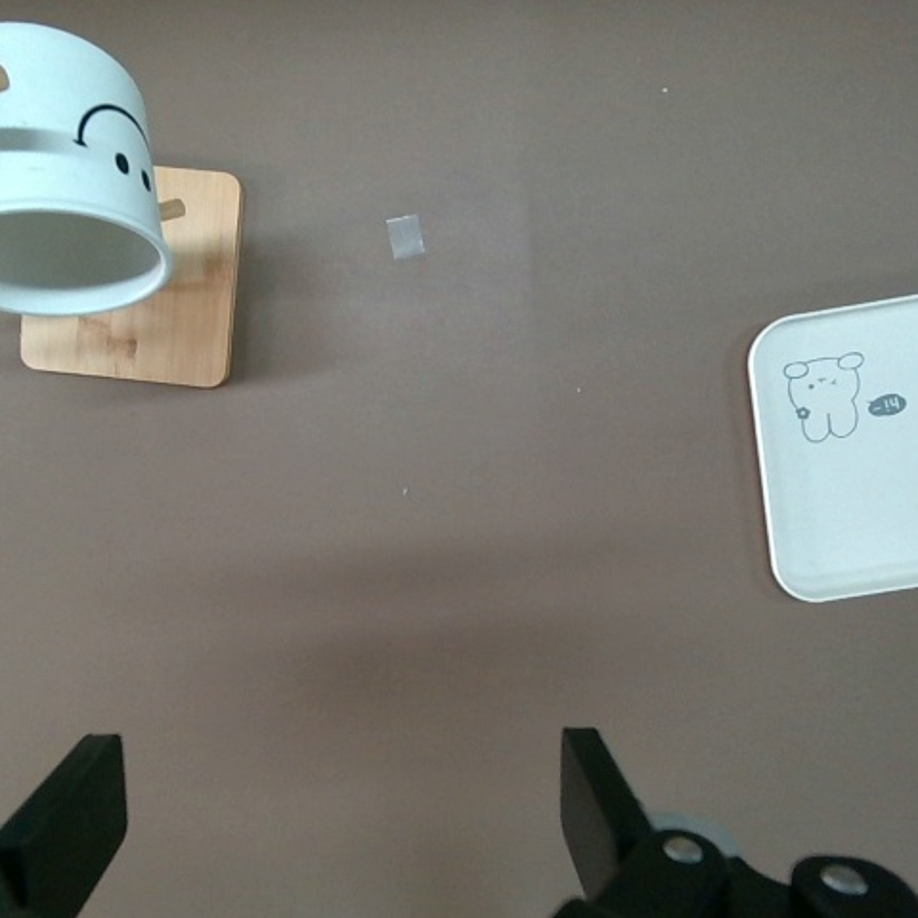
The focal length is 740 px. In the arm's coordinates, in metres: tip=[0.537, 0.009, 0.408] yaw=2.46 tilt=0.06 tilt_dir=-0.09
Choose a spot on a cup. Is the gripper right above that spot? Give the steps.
Cup: pixel (33, 182)
Going straight down, the gripper lands at: (408, 482)
Offset right in the picture: about -0.117 m
Offset up in the picture: about 0.151 m
Picture right, in the arm's axes = (cos(yaw), sin(yaw)) = (cos(2.46), sin(2.46)) = (-0.777, 0.630)
Picture up, in the arm's axes = (-sin(yaw), cos(yaw)) = (-0.630, -0.777)
Move = offset right * picture right + offset up * picture up = -0.117 * (-0.777, 0.630) + 0.151 * (-0.630, -0.777) = (-0.004, -0.191) m
New position = tip + move = (0.537, 0.009) + (-0.004, -0.191) = (0.533, -0.182) m
Length of the move = sqrt((-0.004)^2 + (-0.191)^2) = 0.191 m
Lined up (within 0.02 m)? 0.191 >= 0.02, so no
